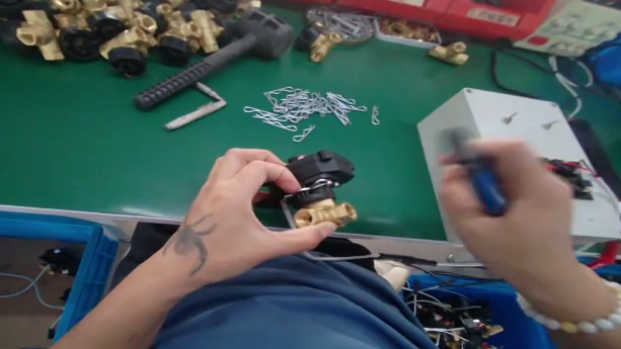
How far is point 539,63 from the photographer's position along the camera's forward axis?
61.1 centimetres

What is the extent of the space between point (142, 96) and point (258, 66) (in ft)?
0.507

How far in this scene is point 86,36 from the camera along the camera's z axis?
305mm

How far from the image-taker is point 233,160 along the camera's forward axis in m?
0.224

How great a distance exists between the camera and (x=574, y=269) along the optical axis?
0.205 m

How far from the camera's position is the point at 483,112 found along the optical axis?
1.158 feet

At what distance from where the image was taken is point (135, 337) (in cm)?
17.3

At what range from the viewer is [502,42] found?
0.609m

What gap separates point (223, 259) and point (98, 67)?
298 mm

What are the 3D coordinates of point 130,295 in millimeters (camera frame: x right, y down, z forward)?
(-110, 99, 172)

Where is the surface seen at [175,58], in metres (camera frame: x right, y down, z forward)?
(-0.149, -0.165, 0.346)

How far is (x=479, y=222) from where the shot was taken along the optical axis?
202 mm

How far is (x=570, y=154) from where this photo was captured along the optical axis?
0.356 metres

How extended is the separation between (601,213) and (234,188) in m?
0.324

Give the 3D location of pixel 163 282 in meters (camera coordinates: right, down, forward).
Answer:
(-0.090, 0.088, 0.175)
